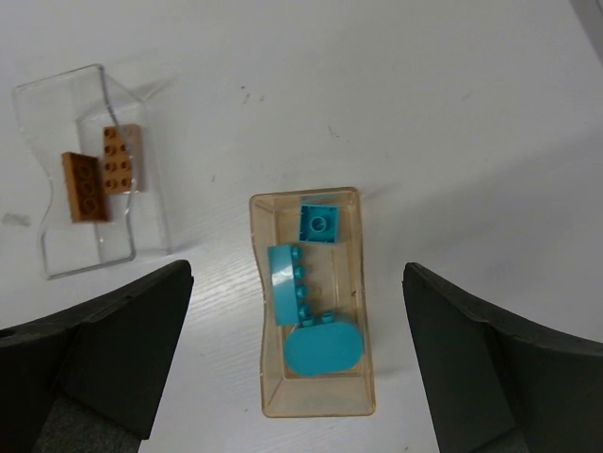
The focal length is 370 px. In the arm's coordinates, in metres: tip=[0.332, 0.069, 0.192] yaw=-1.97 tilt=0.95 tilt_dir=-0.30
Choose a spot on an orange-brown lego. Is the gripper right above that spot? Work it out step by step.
Orange-brown lego: pixel (82, 174)
Going straight down, the gripper lands at: (332, 261)
Gap right in the image ≈ -0.227 m
Gap up in the image ≈ 0.079 m
Image right, in the arm's axes = (cos(yaw), sin(yaw)) = (cos(-1.97), sin(-1.97)) = (-0.389, -0.921)
Image up, in the arm's axes = (-sin(yaw), cos(yaw)) = (0.921, -0.389)
Move = gap right × image right + gap up × image up = -0.227 × (-0.389, -0.921) + 0.079 × (0.921, -0.389) = (0.161, 0.178) m
New position = tip + move = (0.332, 0.069) + (0.161, 0.178) = (0.493, 0.247) m
Distance to move = √(0.161² + 0.178²) = 0.240 m
Lined up (within 0.02 m)? 0.240 ≥ 0.02, so no
